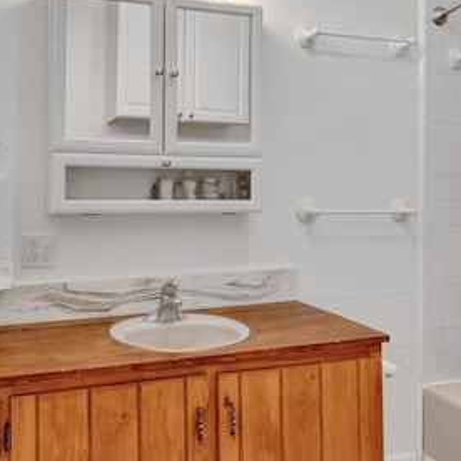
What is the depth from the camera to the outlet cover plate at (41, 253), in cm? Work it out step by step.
Edge pixels: (20, 251), (57, 251)
Physical size parallel to the image plane ≈ 12.7 cm
Size in pixels = 57 - 20 = 37 px
Focal length ≈ 580 px
Depth = focal length × physical size / size in pixels = 580 × 12.7 / 37 = 199.1 cm
